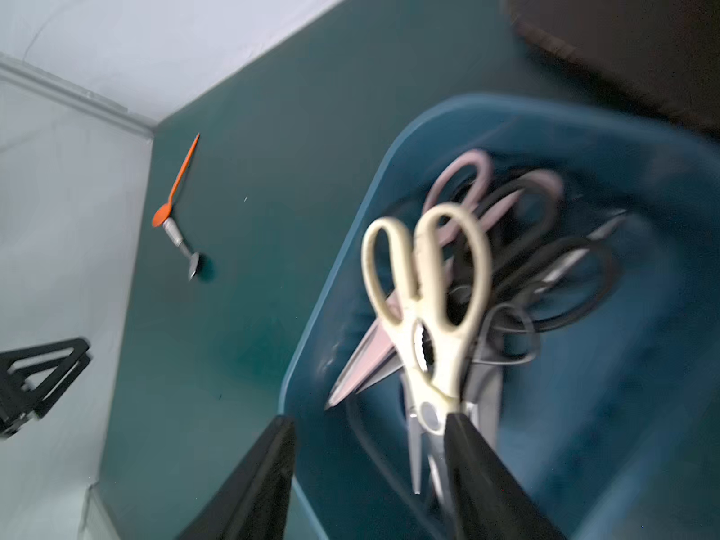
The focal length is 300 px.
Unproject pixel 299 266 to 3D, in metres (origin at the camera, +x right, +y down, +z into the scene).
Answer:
(-0.065, -0.004, 0.323)

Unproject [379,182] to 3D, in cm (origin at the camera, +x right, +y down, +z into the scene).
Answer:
(1.2, -5.1, 18.9)

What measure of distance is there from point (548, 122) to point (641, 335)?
0.110 metres

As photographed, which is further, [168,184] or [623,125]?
[168,184]

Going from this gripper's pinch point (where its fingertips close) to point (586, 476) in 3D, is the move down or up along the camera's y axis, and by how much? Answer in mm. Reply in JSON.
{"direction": "down", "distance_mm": 42}

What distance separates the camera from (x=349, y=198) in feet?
0.967

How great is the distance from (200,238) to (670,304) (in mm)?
522

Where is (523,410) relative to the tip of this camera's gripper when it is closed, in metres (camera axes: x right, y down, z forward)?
(0.096, 0.028, 0.085)

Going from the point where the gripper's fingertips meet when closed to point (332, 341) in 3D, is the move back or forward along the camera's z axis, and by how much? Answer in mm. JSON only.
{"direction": "forward", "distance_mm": 130}

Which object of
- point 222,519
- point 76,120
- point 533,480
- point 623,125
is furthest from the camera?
point 76,120

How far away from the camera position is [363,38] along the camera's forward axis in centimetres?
32.0

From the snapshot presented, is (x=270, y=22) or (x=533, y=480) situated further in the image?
(x=270, y=22)

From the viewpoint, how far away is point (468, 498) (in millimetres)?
73

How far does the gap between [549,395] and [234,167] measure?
448 millimetres

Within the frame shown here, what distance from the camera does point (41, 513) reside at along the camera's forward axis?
1.821 feet

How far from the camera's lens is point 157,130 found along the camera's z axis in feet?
2.263

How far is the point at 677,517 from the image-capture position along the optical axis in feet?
0.466

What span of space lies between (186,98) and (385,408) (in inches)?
25.58

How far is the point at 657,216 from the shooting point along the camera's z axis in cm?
15.2

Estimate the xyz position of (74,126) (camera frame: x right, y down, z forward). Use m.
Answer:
(-0.565, -0.265, 0.588)

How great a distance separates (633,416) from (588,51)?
0.177m

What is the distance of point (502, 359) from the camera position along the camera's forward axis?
17.1 centimetres

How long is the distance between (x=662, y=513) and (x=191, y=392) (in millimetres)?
468

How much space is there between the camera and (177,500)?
1.306 ft

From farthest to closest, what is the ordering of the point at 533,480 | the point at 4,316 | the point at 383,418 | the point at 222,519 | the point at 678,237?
the point at 4,316
the point at 383,418
the point at 533,480
the point at 678,237
the point at 222,519

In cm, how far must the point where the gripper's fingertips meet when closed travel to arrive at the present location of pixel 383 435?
15.5

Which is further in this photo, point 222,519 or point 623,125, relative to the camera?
point 623,125
